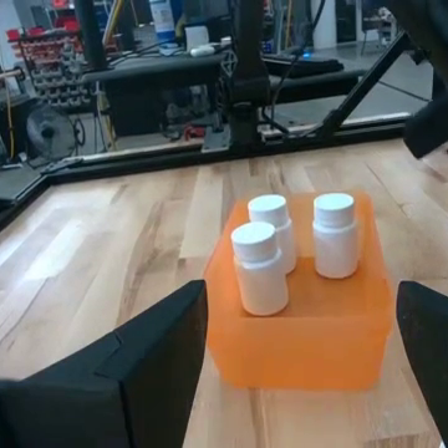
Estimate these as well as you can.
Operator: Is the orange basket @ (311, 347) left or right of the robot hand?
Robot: right
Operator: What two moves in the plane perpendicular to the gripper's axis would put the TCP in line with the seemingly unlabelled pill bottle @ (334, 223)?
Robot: right: 1.9 in, down: 2.5 in
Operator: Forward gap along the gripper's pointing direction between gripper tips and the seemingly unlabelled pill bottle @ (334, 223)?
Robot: 9.5 in
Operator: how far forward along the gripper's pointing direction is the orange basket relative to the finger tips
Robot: 4.5 in
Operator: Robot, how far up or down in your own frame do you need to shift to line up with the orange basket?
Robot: down: 4.0 in
